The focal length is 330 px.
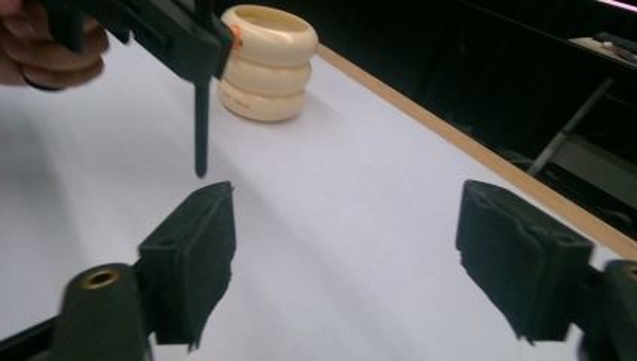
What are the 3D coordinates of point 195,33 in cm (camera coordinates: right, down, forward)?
(-5.2, -6.1, 13.6)

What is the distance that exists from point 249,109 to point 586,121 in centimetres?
166.1

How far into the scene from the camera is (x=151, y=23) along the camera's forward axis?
5.46 inches

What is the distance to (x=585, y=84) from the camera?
1.626 metres

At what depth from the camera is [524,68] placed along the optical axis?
177.7 centimetres

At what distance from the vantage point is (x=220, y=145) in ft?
1.052

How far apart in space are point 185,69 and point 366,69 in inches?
61.98

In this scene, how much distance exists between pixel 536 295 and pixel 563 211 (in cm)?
44.0

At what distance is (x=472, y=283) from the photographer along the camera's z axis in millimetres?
264

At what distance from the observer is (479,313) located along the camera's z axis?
0.243m

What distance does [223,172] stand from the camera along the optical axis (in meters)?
0.292

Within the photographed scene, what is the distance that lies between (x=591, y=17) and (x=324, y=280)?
6.659 ft

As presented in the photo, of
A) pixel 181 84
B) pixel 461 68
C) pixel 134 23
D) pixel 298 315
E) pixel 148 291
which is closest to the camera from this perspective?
pixel 148 291

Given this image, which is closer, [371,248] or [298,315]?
[298,315]

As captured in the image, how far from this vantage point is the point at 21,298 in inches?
6.99

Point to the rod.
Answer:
(201, 127)

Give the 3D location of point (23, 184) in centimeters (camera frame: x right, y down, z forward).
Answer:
(-21.1, 0.3, 23.2)

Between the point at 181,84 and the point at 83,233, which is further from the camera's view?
the point at 181,84
